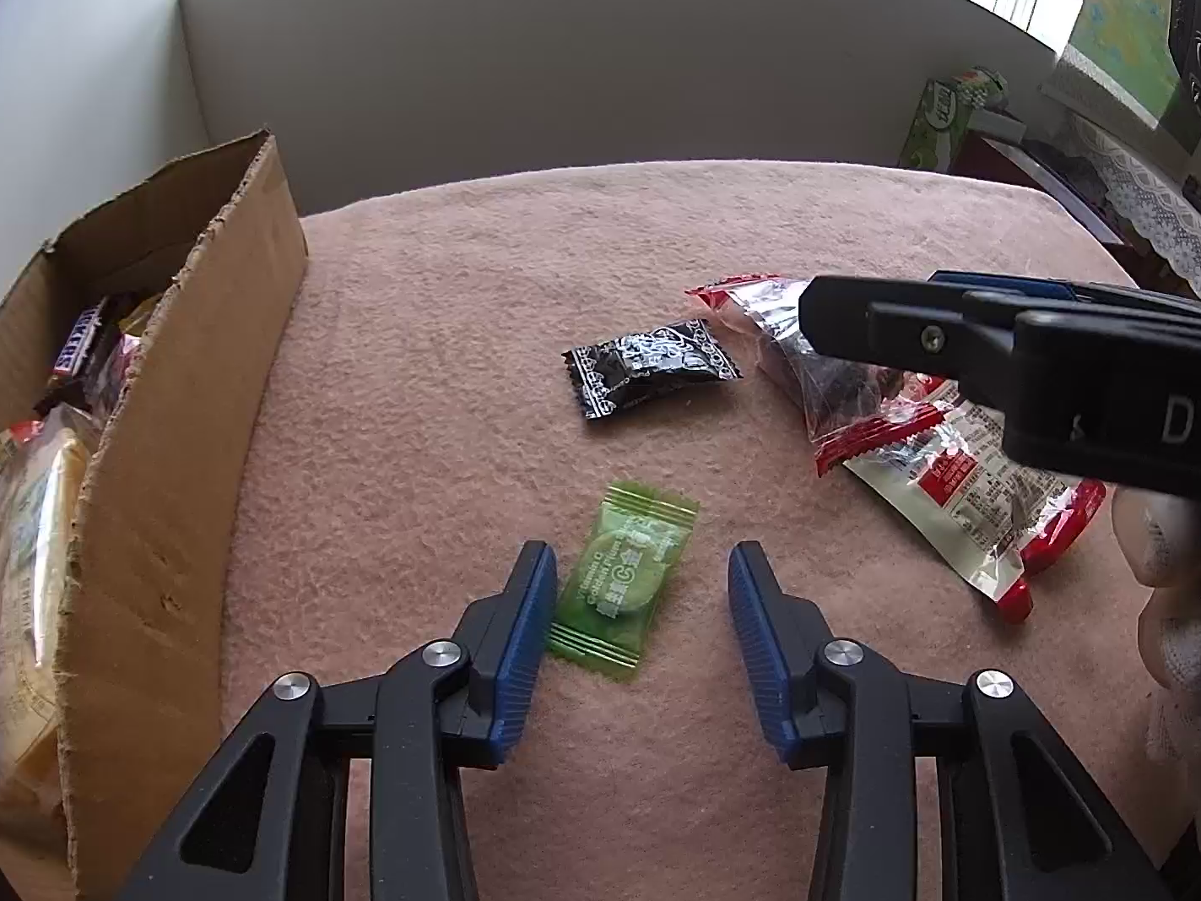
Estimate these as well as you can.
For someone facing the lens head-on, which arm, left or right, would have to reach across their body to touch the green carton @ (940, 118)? right
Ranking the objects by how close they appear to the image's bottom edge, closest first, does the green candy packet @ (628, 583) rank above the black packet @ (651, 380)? yes
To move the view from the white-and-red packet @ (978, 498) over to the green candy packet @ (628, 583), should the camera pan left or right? left
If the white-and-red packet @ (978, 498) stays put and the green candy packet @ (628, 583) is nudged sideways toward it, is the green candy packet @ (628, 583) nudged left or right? right
